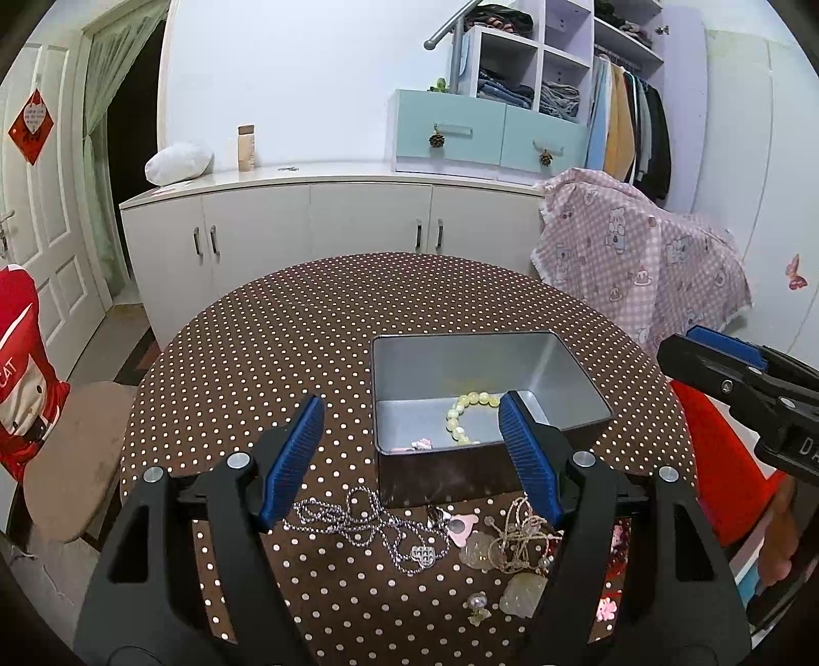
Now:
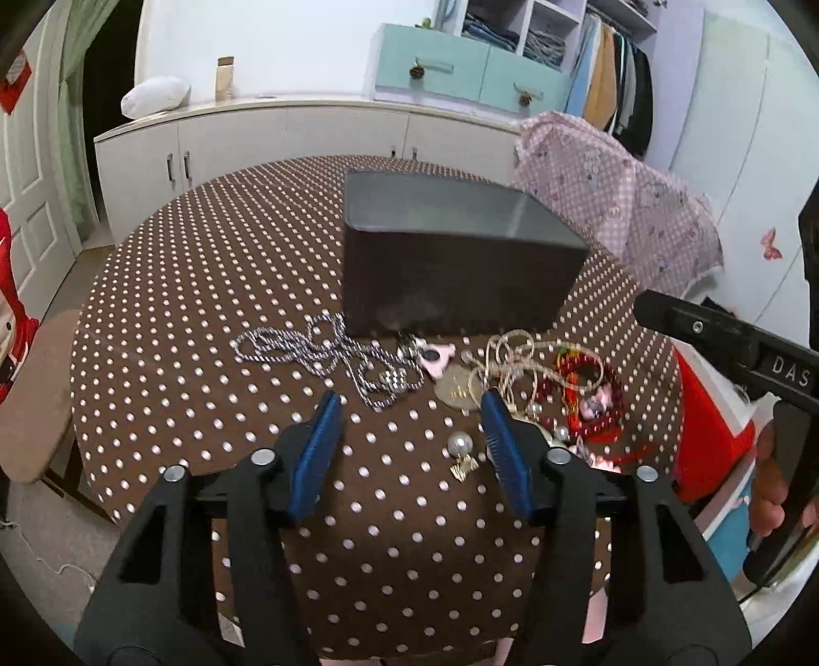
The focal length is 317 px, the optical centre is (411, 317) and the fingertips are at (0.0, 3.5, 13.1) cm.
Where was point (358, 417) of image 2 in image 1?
[394, 581]
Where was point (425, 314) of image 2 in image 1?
[451, 482]
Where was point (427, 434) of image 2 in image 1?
[451, 591]
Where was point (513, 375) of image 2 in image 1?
[528, 538]
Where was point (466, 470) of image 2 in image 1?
[480, 619]
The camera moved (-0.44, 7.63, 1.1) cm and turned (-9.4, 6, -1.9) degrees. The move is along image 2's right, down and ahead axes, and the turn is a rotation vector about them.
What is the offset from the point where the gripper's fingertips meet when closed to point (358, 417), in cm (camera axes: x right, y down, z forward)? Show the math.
Match in image 1: (394, 581)
Lens distortion: too large to triangulate
Depth by eye: about 13.6 cm
Right of the camera: about -2.4 cm
Down from the camera: about 4.5 cm
Offset = (right, down, depth) - fingertips = (-2.4, 4.5, 13.6) - (0.0, 3.5, 13.1) = (-2.4, 1.0, 0.5) cm
Between the fingers? maybe
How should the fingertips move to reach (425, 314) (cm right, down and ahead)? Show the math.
Match in image 1: (451, 482)
Lens distortion: too large to triangulate
Depth by eye: about 16.9 cm
Right of the camera = (x - centre x) * depth / focal length = (425 - 411) * 16.9 / 317 = 0.7 cm
Down from the camera = (y - centre y) * depth / focal length = (314 - 317) * 16.9 / 317 = -0.2 cm
Offset = (right, down, depth) - fingertips = (0.7, -0.2, 16.9) - (0.0, 3.5, 13.1) = (0.7, -3.7, 3.8) cm
Between the fingers? no
